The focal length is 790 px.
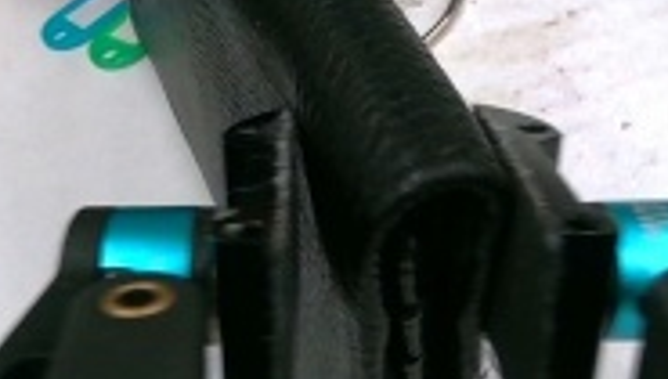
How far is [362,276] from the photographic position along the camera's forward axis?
93 millimetres

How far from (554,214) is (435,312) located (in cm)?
2.4

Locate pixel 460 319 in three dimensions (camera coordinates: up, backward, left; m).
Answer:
(-0.016, -0.099, -0.016)

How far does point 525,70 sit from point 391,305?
0.466 feet

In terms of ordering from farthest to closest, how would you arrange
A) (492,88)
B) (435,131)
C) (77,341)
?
(492,88) > (435,131) > (77,341)

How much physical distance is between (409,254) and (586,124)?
125mm

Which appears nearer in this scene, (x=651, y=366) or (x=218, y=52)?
(x=651, y=366)

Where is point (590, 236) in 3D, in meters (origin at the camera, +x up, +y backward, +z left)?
(-0.005, -0.082, -0.027)

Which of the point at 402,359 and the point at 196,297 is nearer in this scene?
the point at 196,297

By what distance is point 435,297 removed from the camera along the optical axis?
10.1 cm

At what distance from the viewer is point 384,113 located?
98mm

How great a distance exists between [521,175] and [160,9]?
13.1 centimetres

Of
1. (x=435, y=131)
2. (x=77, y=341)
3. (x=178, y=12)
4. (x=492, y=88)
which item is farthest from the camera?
(x=492, y=88)

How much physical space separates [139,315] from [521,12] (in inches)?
7.87

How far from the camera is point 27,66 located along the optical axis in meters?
0.267

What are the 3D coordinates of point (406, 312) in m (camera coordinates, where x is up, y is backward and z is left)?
(-0.016, -0.103, -0.009)

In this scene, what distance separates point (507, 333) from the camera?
95 millimetres

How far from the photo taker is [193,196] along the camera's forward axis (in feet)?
0.709

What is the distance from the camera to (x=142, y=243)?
0.088 meters

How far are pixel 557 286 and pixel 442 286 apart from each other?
0.065ft

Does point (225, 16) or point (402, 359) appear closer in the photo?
point (402, 359)

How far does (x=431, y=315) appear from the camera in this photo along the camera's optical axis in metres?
0.102

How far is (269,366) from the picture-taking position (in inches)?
3.35
